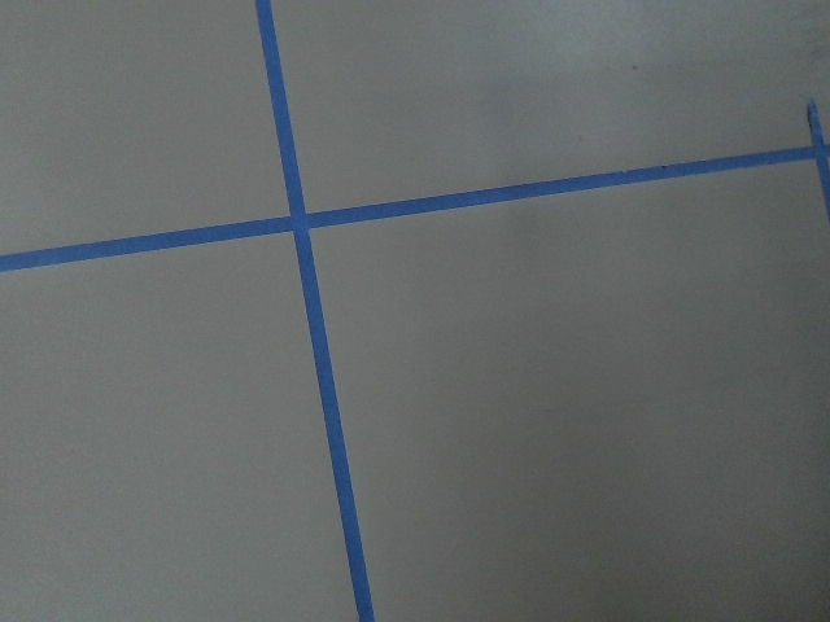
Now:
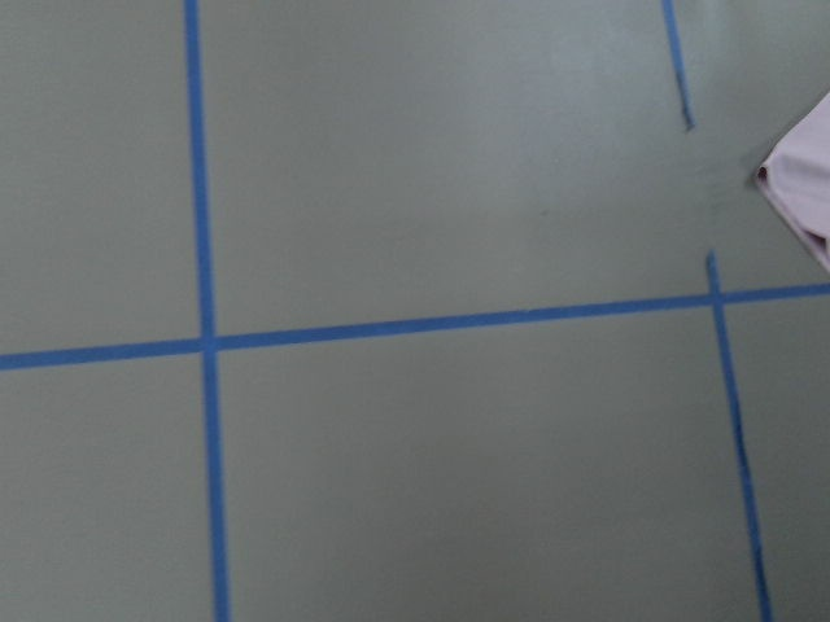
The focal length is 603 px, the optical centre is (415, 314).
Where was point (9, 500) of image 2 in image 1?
[117, 389]
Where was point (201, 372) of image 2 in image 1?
[294, 251]
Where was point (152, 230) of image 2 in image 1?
[229, 105]
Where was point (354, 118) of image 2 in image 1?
out of view
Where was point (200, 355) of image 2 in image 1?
[291, 234]
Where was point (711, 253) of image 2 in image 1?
[812, 102]
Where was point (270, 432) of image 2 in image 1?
[370, 309]
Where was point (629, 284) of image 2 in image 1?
[728, 139]
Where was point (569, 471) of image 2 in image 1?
[677, 336]
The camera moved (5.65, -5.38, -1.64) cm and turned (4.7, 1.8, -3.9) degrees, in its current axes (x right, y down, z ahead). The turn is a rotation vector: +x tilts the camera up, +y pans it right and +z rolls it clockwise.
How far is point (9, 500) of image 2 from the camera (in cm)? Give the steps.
Match in image 1: (117, 389)
Lens distortion: small
Corrected for the turn = (117, 389) rotated by (-4.7, -1.8, 3.9) degrees = (83, 420)
Parallax in y = 420 - 500 = -80 px
Pixels from centre = 420 - 314 = 106 px
Depth = (focal length × move down - pixels from centre × move ahead) / parallax = (603 × (-5.38) - 106 × (-1.64)) / (-80) = (-3244.14 - (-173.84)) / (-80) = -3070.3 / (-80) = 38.4 cm
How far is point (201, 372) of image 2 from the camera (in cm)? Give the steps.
Match in image 1: (294, 251)
Lens distortion: small
Corrected for the turn = (294, 251) rotated by (-4.7, -1.8, 3.9) degrees = (278, 292)
Parallax in y = 292 - 372 = -80 px
Pixels from centre = 292 - 314 = -22 px
Depth = (focal length × move down - pixels from centre × move ahead) / parallax = (603 × (-5.38) - (-22) × (-1.64)) / (-80) = (-3244.14 - 36.08) / (-80) = -3280.22 / (-80) = 41.0 cm
